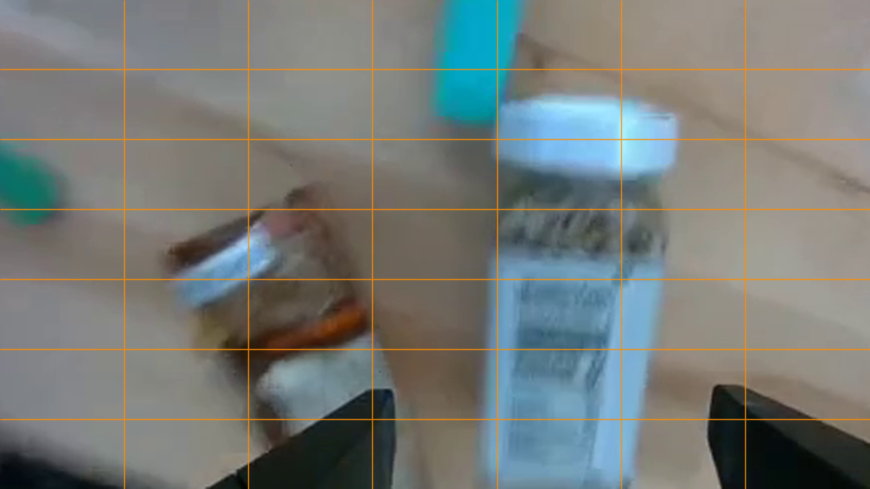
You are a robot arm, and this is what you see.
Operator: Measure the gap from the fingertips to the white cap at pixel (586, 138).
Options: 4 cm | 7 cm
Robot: 7 cm
